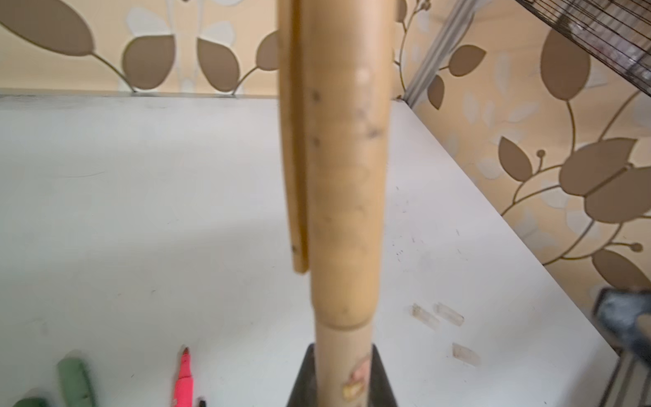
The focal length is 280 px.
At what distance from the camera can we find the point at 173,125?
449 mm

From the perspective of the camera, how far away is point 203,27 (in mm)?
459

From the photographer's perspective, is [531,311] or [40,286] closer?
[40,286]

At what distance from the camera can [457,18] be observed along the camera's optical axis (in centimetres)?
66.4

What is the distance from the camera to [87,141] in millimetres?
385

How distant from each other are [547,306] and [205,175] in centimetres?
62.9

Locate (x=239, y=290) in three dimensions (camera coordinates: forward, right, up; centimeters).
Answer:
(33.3, -10.0, -9.6)

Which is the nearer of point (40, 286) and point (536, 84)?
point (40, 286)

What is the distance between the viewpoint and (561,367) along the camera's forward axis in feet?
1.368

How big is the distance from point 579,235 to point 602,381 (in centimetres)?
25.5

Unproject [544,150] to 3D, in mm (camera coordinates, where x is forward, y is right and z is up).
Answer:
(577, 480, 108)

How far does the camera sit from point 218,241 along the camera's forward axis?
36.2 cm

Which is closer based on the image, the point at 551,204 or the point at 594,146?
the point at 594,146

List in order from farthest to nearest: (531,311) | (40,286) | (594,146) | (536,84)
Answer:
(536,84) → (594,146) → (531,311) → (40,286)

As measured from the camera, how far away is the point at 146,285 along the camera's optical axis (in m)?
0.307

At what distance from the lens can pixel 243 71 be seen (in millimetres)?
544

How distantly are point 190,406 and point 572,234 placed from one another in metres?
0.721

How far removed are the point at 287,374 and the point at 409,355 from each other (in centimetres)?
15.9

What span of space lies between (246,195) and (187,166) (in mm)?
92

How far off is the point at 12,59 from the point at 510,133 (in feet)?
2.895

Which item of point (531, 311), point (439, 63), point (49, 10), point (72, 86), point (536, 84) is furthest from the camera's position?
point (439, 63)

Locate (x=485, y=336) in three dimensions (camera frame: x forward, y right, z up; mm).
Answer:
(406, 243, -188)

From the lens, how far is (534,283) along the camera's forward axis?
20.20 inches
